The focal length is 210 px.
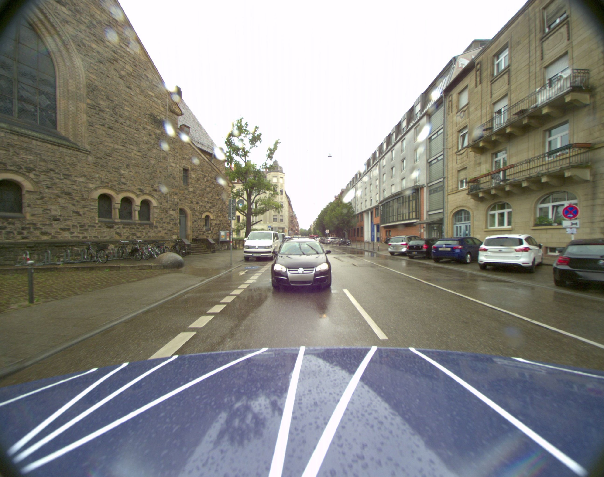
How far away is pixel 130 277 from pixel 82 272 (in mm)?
1738

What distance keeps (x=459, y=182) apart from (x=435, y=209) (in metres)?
4.53

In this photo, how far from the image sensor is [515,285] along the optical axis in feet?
24.2

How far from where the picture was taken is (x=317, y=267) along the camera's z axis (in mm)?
6006

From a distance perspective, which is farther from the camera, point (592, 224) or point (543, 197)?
point (543, 197)

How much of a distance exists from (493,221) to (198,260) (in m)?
21.5

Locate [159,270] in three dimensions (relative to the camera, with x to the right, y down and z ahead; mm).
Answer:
(-6366, 1284, 9360)

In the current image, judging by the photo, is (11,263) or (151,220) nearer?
(11,263)

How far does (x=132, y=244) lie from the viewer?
12863mm

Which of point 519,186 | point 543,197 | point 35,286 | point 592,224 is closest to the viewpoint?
point 35,286

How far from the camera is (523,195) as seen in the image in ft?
43.7

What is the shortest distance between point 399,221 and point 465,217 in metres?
9.17

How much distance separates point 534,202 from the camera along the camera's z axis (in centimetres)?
1268

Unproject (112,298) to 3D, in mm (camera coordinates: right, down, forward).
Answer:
(-5084, 1546, 5642)

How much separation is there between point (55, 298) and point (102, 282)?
194 centimetres

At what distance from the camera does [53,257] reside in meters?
10.0

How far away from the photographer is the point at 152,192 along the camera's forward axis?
1413cm

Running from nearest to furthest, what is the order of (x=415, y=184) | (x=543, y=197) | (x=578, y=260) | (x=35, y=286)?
1. (x=578, y=260)
2. (x=35, y=286)
3. (x=543, y=197)
4. (x=415, y=184)

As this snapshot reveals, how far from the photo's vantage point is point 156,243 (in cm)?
1422

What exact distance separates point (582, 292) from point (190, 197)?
21.5 m

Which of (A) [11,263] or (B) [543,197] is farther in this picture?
(B) [543,197]

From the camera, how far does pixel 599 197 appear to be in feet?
32.3

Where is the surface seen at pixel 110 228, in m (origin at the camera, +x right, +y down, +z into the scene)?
(-10.96, -0.72, 12.09)
